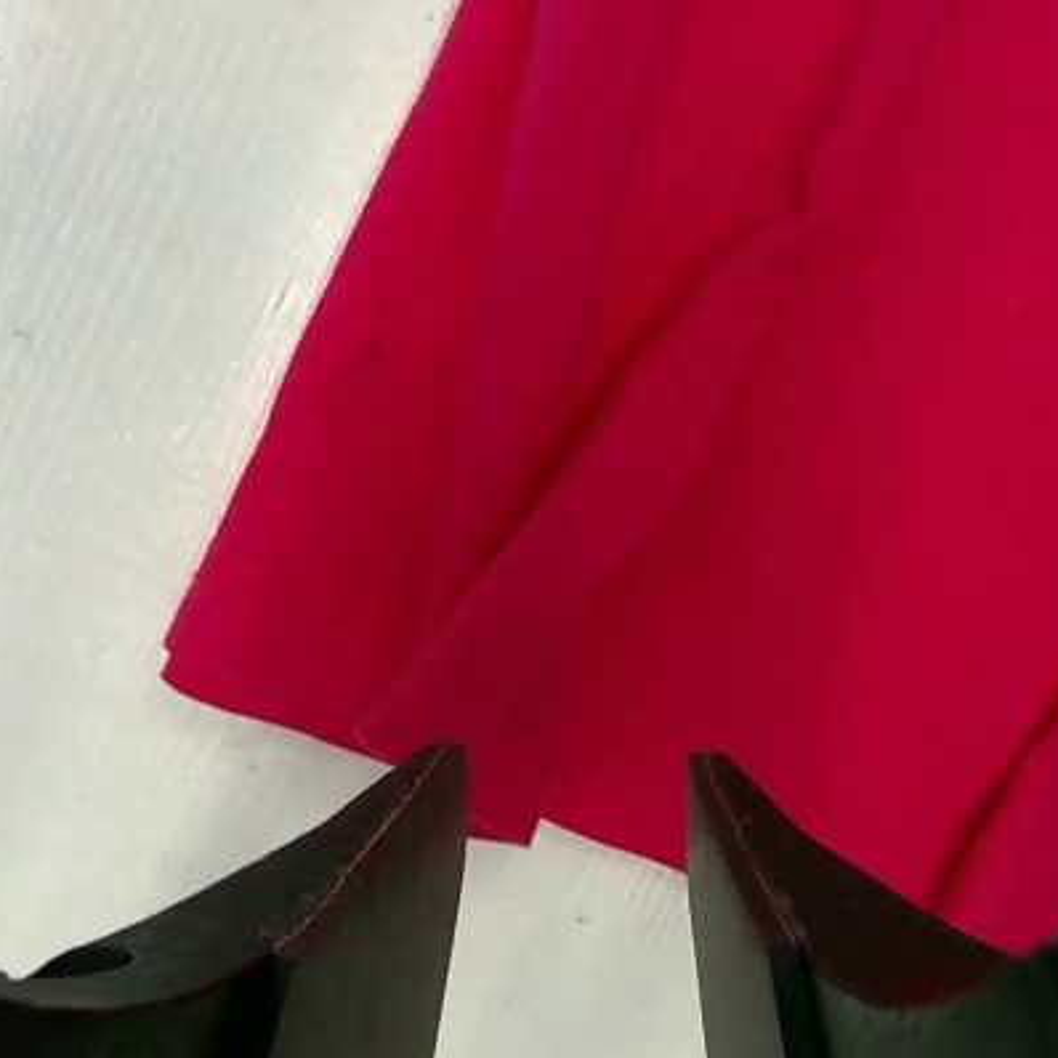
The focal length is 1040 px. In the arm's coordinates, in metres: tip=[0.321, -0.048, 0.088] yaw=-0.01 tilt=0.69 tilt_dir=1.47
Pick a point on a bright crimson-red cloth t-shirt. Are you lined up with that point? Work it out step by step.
Bright crimson-red cloth t-shirt: pixel (923, 410)
Going straight down, the gripper lands at: (565, 680)
Error right in the picture ≈ 0.071 m
Error up in the picture ≈ 0.054 m
Picture right, in the arm's axes = (cos(yaw), sin(yaw)) = (cos(-0.01), sin(-0.01)) = (1.000, -0.010)
Picture up, in the arm's axes = (-sin(yaw), cos(yaw)) = (0.010, 1.000)
Move = error right × picture right + error up × picture up = 0.071 × (1.000, -0.010) + 0.054 × (0.010, 1.000) = (0.072, 0.053) m
Goal = tip + move = (0.321, -0.048) + (0.072, 0.053) = (0.393, 0.005) m
Length of the move = √(0.072² + 0.053²) = 0.089 m
Lined up (within 0.02 m)? 0.089 ≥ 0.02, so no
